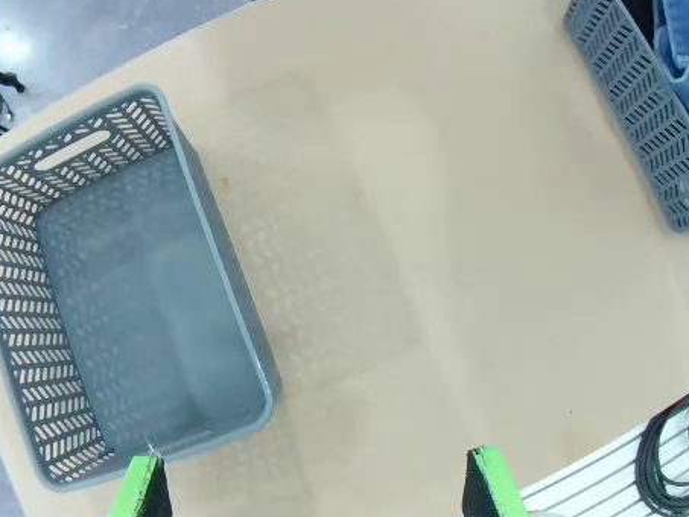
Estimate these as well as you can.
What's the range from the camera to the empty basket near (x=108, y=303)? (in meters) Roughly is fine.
0.53 meters
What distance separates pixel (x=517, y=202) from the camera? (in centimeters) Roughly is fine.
54 centimeters
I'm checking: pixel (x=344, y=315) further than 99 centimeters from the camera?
no
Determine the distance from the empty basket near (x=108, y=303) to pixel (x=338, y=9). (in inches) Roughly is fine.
16 inches
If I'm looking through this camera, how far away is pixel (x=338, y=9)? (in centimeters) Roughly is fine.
57 centimeters
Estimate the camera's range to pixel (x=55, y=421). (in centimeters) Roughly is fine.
45 centimeters
